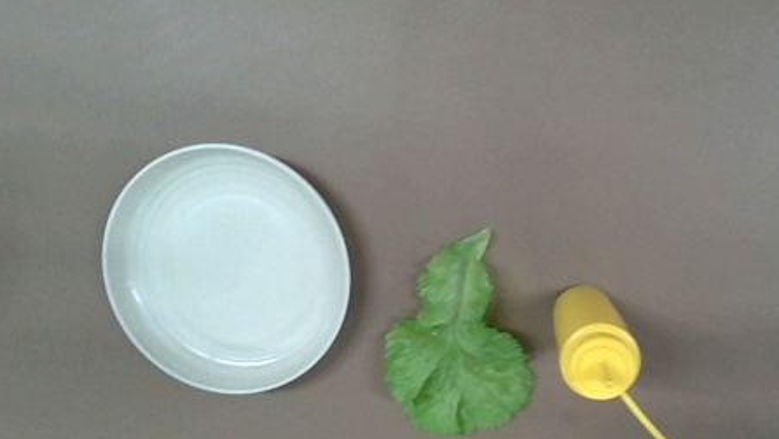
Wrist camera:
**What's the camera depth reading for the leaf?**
~54.7 centimetres.

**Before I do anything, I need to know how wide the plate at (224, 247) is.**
~19.7 centimetres.

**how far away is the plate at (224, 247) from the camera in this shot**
~54.4 centimetres.

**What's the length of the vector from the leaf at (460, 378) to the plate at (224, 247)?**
~21.8 centimetres.

